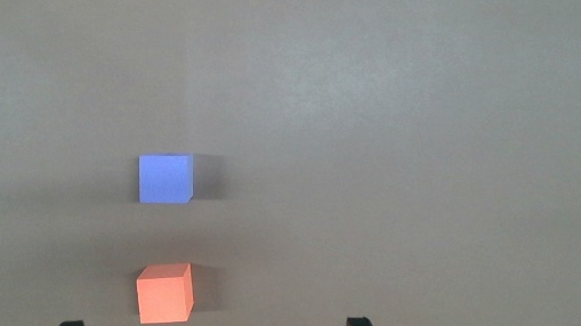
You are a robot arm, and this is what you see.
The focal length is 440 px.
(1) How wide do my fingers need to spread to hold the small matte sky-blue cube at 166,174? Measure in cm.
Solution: 7 cm
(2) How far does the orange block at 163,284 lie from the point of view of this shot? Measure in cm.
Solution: 57 cm
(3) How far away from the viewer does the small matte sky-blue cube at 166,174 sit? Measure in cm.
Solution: 55 cm
